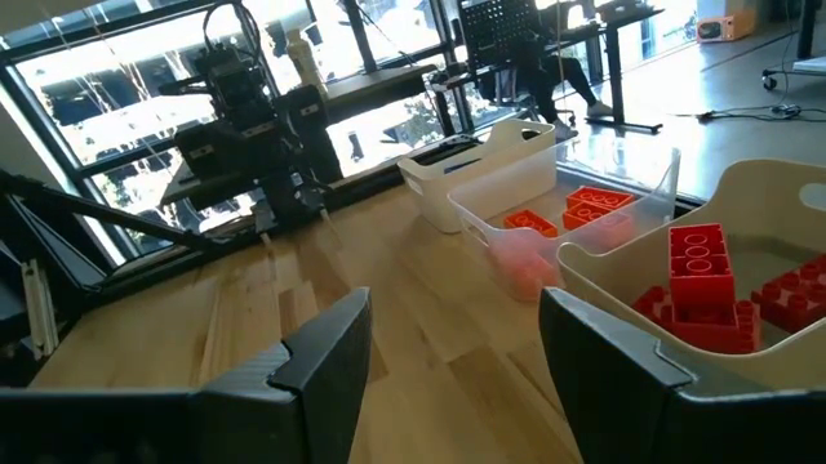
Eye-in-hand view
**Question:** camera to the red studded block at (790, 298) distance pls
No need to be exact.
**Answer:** Estimated at 0.27 m.

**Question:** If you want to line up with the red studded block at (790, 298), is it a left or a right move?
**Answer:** I'm going with right.

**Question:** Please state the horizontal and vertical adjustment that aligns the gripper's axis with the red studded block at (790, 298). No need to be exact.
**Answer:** Shift 0.23 m right and 0.08 m down.

